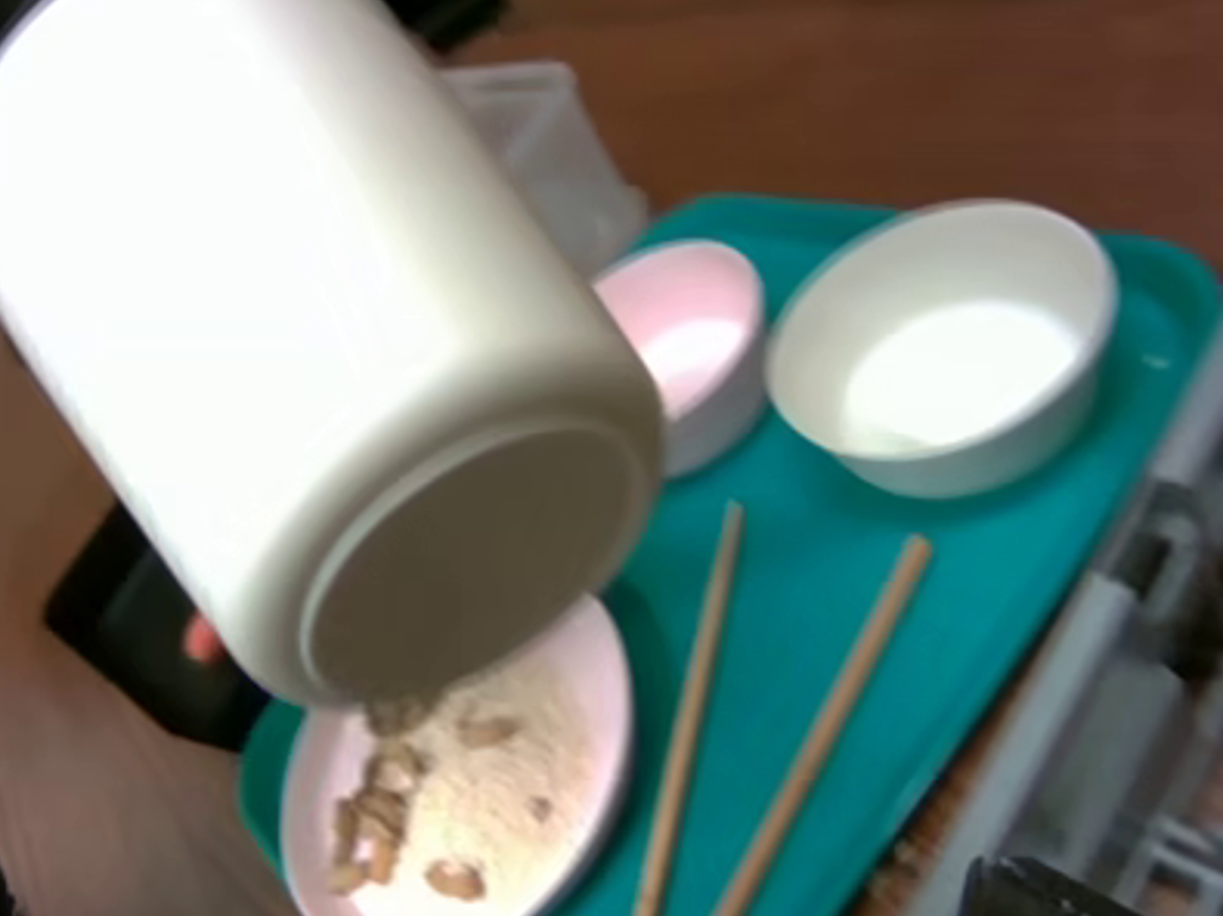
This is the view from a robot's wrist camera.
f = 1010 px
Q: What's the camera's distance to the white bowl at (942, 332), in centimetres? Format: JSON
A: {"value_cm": 37}
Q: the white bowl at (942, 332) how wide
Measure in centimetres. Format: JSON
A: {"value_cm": 12}
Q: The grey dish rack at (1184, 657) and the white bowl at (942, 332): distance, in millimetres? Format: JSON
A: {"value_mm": 150}
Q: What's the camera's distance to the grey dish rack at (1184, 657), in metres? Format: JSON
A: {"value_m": 0.27}
